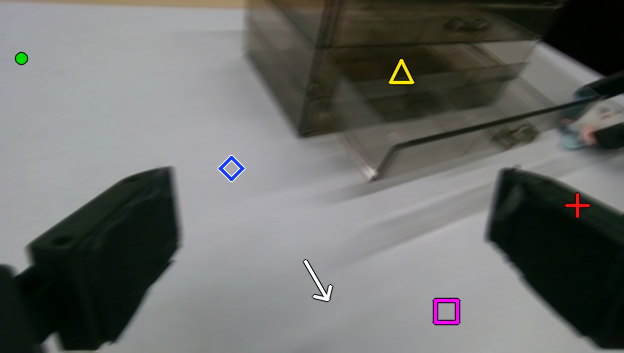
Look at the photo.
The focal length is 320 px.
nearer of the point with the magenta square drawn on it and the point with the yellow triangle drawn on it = the point with the magenta square drawn on it
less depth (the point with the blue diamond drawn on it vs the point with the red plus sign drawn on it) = the point with the red plus sign drawn on it
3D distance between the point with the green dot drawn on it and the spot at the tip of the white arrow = 29 cm
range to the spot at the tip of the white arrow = 16 cm
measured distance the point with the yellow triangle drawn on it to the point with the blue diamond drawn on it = 14 cm
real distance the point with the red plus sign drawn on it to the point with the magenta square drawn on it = 12 cm
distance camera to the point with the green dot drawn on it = 24 cm
